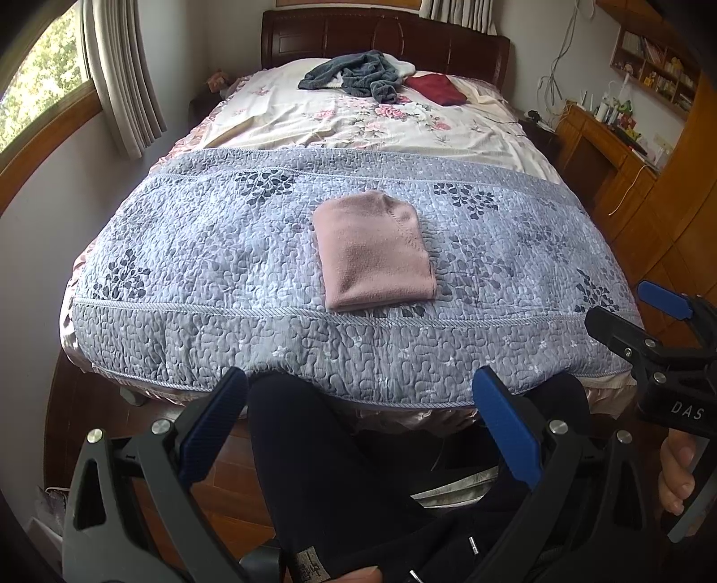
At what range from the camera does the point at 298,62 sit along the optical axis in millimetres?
1288

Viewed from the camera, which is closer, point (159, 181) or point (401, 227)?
point (401, 227)

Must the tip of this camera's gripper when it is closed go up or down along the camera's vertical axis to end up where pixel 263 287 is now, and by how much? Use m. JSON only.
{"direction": "up", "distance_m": 0.049}

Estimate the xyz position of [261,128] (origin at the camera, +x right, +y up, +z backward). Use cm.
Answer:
(-39.4, 66.4, -90.7)

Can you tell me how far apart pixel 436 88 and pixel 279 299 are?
1.546 meters

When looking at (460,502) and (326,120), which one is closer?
(460,502)

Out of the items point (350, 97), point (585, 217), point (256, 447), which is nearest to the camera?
point (256, 447)

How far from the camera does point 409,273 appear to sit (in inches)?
20.41

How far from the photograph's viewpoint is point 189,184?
0.672m

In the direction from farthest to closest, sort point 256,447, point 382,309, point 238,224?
1. point 238,224
2. point 382,309
3. point 256,447

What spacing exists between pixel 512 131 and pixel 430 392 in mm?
1472

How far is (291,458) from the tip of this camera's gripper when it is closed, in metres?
0.259

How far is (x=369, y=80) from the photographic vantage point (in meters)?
1.144

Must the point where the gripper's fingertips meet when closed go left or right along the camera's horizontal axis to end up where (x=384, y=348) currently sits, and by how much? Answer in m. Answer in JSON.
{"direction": "right", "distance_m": 0.043}

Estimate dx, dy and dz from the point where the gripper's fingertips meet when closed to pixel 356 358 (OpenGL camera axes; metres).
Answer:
(-0.006, -0.076, -0.333)

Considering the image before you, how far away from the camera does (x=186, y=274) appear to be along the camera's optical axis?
497 millimetres

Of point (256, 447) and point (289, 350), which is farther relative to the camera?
point (289, 350)

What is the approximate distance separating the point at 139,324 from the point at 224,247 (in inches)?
10.15

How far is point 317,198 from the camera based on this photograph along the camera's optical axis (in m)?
0.708

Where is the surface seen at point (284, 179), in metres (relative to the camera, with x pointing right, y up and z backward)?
(-0.222, 0.336, -0.733)

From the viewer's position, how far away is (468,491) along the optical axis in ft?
1.169

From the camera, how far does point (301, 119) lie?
98.4 cm

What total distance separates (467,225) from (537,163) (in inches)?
28.54

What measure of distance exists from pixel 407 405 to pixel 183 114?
7.357ft

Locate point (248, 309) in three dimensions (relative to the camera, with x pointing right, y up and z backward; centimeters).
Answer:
(-21.1, -2.9, -48.9)

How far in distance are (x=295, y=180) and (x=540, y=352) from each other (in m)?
0.774

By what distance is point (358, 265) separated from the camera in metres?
0.506
